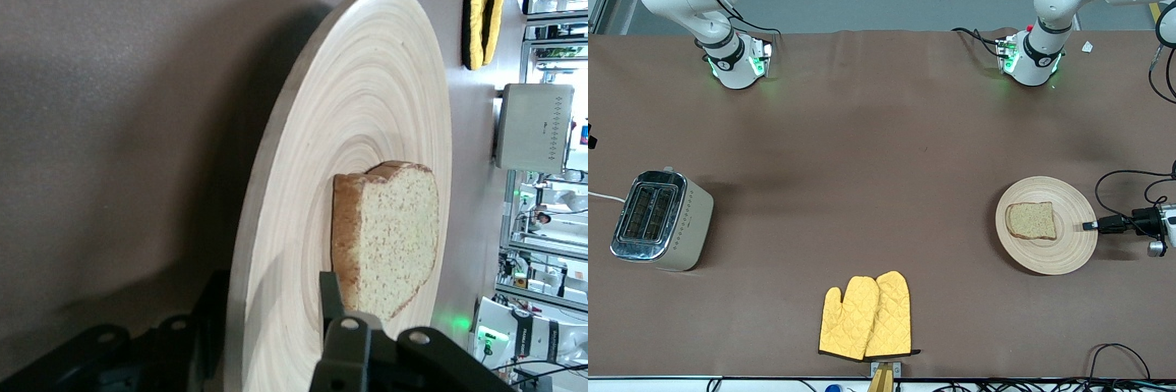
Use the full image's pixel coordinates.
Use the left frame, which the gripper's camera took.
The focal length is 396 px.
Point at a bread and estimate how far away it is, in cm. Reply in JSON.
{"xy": [399, 235], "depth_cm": 28.8}
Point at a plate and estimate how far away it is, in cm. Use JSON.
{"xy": [356, 94], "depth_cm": 23.5}
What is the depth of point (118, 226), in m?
0.136
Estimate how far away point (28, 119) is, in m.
0.109
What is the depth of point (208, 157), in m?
0.169
